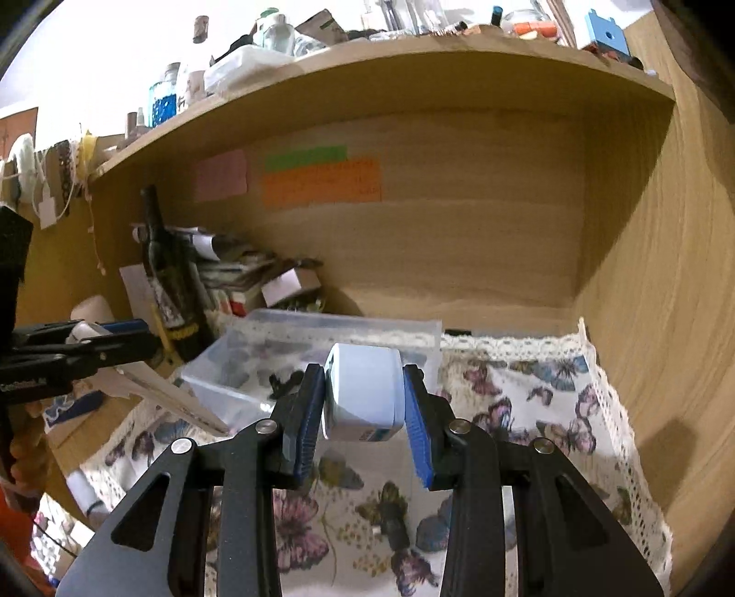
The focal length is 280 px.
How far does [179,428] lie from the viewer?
0.272 meters

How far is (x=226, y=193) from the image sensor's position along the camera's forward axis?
1.515ft

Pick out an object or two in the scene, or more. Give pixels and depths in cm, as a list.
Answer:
- pale-blue box (362,391): 10.4 cm

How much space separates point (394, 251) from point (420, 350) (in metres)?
0.154

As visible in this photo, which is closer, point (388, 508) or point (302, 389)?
point (302, 389)

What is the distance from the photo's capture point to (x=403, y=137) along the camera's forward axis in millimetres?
346

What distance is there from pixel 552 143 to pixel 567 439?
37.4 cm

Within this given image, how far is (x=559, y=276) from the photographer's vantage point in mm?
359

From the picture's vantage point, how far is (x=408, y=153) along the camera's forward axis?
1.165ft

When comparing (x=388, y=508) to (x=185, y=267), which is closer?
(x=388, y=508)

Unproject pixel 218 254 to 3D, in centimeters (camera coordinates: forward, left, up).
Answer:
(40.2, 22.4, 8.0)

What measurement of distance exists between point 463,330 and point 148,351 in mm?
397

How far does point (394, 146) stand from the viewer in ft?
1.165

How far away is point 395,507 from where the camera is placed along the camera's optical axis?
0.630 ft

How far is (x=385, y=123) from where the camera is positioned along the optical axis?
13.46 inches

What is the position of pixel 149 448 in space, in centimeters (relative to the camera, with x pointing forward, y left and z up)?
(23.4, 25.0, -17.1)

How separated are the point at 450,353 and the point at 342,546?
0.281m

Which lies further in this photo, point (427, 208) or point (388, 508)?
point (427, 208)
